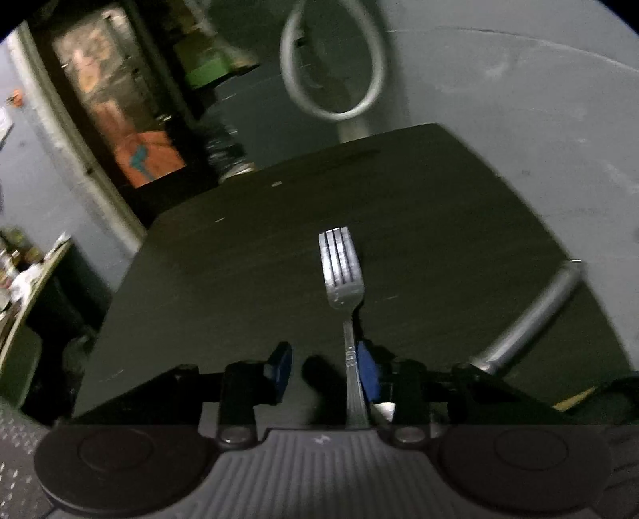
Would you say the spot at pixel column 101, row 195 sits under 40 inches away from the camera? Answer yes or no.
yes
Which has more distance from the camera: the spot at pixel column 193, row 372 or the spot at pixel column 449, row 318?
spot at pixel column 449, row 318
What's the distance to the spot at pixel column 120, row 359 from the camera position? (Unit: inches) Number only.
9
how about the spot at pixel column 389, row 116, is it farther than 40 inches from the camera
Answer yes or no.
no
